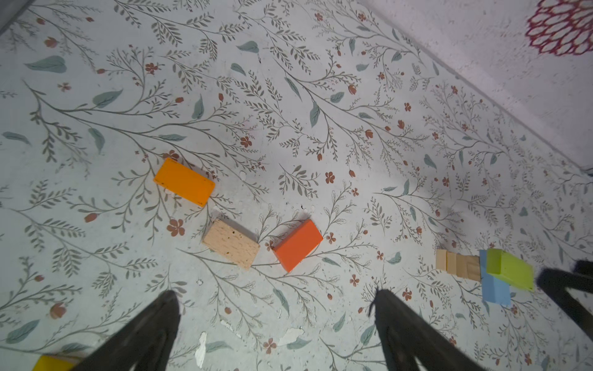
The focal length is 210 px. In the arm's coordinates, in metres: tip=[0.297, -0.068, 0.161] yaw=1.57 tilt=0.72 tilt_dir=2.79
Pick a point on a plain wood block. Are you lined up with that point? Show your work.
Plain wood block: pixel (225, 240)
Spot straight below the gripper: (240, 260)
Offset right in the picture ≈ -0.016 m
Offset up in the picture ≈ 0.020 m
Picture right, in the arm's axes = (cos(yaw), sin(yaw)) = (cos(1.57), sin(1.57)) = (0.001, 1.000)
Picture up, in the arm's axes = (-sin(yaw), cos(yaw)) = (-1.000, 0.001)
Move = offset right × picture right + offset up × picture up = -0.016 × (0.001, 1.000) + 0.020 × (-1.000, 0.001) = (-0.020, -0.016) m
Goal = tip + move = (0.297, -0.068) + (-0.020, -0.016) = (0.277, -0.084) m
Length of the move = √((-0.020)² + (-0.016)²) = 0.026 m
Lined up (within 0.02 m)? 0.026 ≥ 0.02, so no
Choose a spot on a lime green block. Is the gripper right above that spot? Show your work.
Lime green block: pixel (505, 267)
Spot straight below the gripper: (240, 260)
Offset right in the picture ≈ 0.308 m
Offset up in the picture ≈ -0.014 m
Picture right, in the arm's axes = (cos(yaw), sin(yaw)) = (cos(1.57), sin(1.57)) = (0.001, 1.000)
Picture up, in the arm's axes = (-sin(yaw), cos(yaw)) = (-1.000, 0.001)
Move = offset right × picture right + offset up × picture up = 0.308 × (0.001, 1.000) + (-0.014) × (-1.000, 0.001) = (0.014, 0.308) m
Goal = tip + move = (0.297, -0.068) + (0.014, 0.308) = (0.311, 0.240) m
Length of the move = √(0.014² + 0.308²) = 0.308 m
Lined up (within 0.02 m)? 0.308 ≥ 0.02, so no
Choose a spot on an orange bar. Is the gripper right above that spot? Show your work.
Orange bar: pixel (180, 179)
Spot straight below the gripper: (240, 260)
Offset right in the picture ≈ -0.066 m
Offset up in the picture ≈ 0.082 m
Picture right, in the arm's axes = (cos(yaw), sin(yaw)) = (cos(1.57), sin(1.57)) = (0.001, 1.000)
Picture up, in the arm's axes = (-sin(yaw), cos(yaw)) = (-1.000, 0.001)
Move = offset right × picture right + offset up × picture up = -0.066 × (0.001, 1.000) + 0.082 × (-1.000, 0.001) = (-0.082, -0.066) m
Goal = tip + move = (0.297, -0.068) + (-0.082, -0.066) = (0.215, -0.134) m
Length of the move = √((-0.082)² + (-0.066)²) = 0.105 m
Lined up (within 0.02 m)? 0.105 ≥ 0.02, so no
